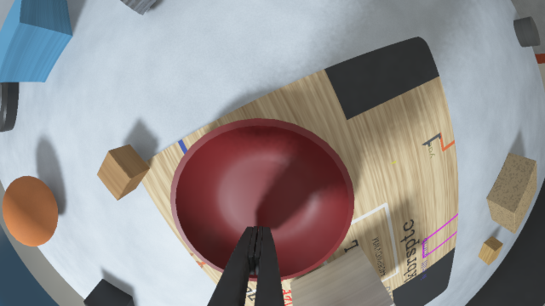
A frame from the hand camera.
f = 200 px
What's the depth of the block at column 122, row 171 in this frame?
8.5 centimetres
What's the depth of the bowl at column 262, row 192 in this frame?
10.5 centimetres
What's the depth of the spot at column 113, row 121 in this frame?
10.1 centimetres
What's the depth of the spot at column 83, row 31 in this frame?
8.4 centimetres
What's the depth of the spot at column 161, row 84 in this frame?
9.7 centimetres
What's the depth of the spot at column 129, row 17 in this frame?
8.6 centimetres
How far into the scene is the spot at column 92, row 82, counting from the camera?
9.4 centimetres
